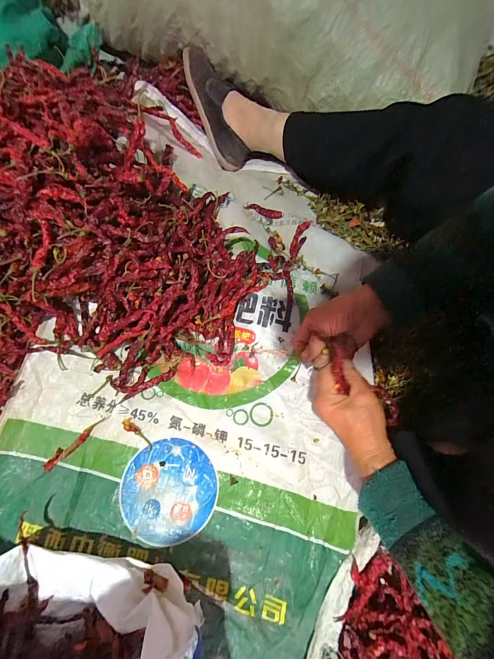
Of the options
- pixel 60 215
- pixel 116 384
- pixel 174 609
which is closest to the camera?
pixel 174 609

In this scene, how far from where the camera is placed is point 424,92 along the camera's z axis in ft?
1.558

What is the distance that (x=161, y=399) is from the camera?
0.470 meters

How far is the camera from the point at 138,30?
612mm

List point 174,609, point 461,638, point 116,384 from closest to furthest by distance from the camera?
1. point 461,638
2. point 174,609
3. point 116,384

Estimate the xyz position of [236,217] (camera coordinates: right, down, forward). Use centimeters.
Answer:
(-2.0, -21.9, 56.2)

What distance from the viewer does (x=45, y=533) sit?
41.7 centimetres

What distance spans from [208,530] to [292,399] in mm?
228

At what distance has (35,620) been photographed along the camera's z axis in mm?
347

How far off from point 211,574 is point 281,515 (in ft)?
0.409

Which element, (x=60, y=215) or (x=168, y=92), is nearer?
(x=60, y=215)

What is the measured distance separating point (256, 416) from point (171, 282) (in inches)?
9.81

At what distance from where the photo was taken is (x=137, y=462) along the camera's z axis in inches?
17.71

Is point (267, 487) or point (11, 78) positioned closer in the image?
point (267, 487)

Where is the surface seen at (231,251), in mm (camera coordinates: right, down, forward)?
(-29, -146, 538)

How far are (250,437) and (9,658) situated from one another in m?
0.358

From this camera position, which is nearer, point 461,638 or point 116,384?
point 461,638

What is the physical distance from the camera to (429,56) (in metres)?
0.459

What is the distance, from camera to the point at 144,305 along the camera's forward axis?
46.7cm

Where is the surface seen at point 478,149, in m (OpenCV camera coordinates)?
(0.450, -0.351, 0.560)

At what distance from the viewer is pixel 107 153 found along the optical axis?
18.74 inches

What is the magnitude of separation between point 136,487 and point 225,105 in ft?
2.254

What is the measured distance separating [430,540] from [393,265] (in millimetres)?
322
